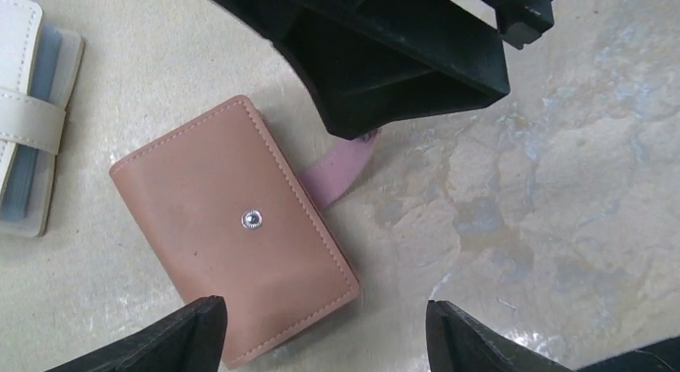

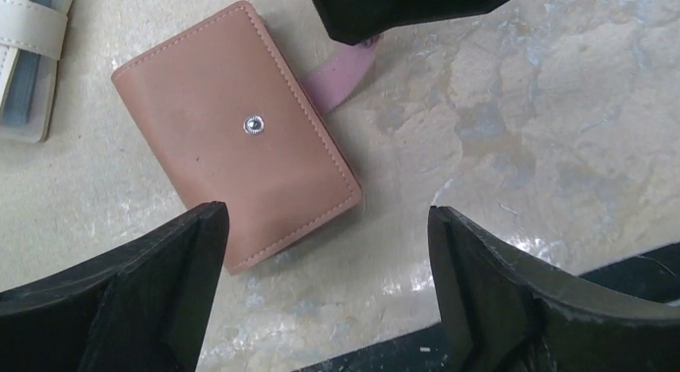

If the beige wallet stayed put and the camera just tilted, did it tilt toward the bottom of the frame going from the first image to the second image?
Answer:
yes
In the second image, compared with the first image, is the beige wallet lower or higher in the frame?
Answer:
higher
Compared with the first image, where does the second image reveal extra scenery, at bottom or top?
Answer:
bottom
